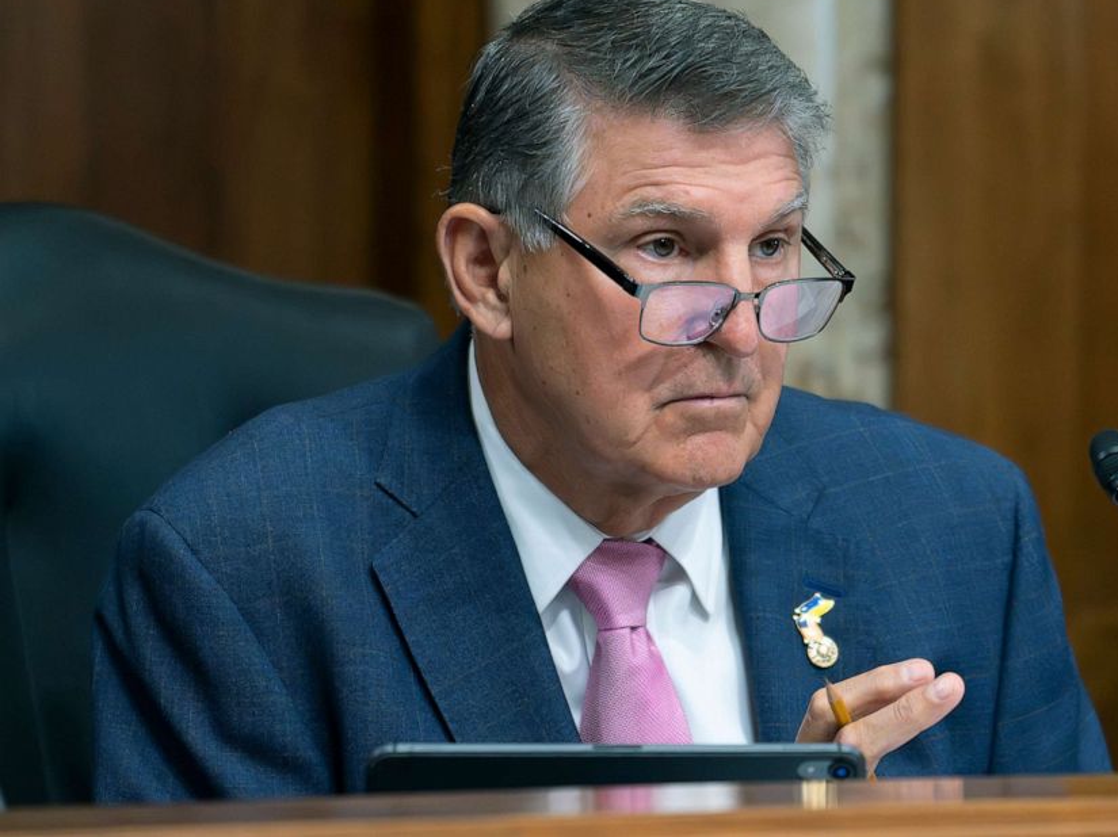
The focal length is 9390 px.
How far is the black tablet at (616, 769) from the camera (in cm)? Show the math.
Endpoints: (365, 769), (867, 766)
True span ≈ 24.9 cm
Span in pixels = √((867 - 365)² + (769 - 766)²) = 502 px
Depth = focal length × true span / span in pixels = 9390 × 24.9 / 502 = 465.8 cm
